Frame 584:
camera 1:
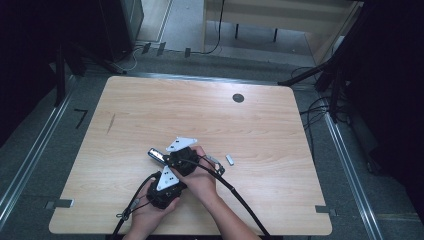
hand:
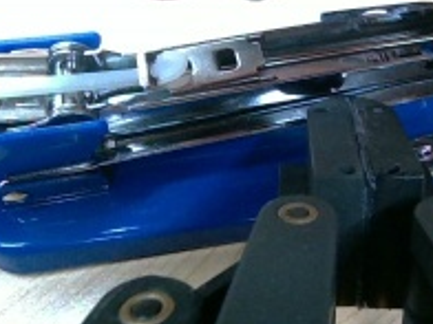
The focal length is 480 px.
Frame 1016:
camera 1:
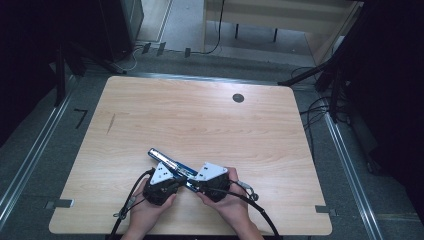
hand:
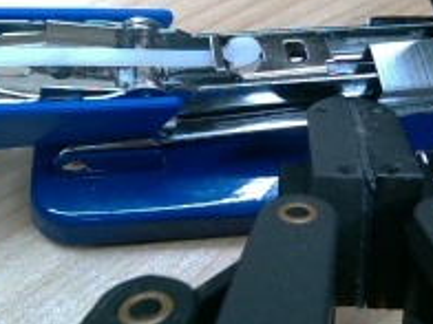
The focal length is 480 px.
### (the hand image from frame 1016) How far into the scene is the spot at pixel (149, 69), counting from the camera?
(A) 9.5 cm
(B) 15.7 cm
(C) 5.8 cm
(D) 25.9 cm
(A) 9.5 cm

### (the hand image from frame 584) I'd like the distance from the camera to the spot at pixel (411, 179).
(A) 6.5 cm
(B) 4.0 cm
(A) 6.5 cm

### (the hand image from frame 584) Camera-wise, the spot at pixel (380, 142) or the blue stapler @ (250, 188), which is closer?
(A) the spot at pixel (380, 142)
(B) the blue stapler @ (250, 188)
(A) the spot at pixel (380, 142)

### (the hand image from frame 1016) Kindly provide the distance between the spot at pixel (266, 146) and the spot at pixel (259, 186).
0.9 cm

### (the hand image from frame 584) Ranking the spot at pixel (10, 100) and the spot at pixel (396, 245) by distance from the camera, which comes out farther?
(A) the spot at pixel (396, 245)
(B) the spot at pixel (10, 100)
(B) the spot at pixel (10, 100)

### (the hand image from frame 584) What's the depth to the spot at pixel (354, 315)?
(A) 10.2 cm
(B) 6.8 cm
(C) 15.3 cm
(A) 10.2 cm

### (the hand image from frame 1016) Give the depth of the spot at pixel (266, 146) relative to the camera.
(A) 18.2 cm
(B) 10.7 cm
(B) 10.7 cm

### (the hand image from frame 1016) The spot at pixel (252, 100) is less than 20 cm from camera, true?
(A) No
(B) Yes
(B) Yes

